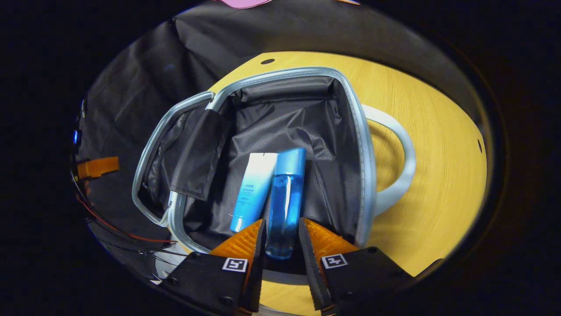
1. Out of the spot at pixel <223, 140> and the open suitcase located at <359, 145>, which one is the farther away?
the spot at pixel <223, 140>
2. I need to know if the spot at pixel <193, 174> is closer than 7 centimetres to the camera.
no
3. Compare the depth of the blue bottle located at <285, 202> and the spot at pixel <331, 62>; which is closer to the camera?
the blue bottle located at <285, 202>
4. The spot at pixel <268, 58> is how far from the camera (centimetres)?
41.8 centimetres
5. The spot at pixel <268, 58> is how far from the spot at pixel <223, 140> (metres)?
0.487 metres
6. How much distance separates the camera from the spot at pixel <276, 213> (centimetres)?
13.0 centimetres
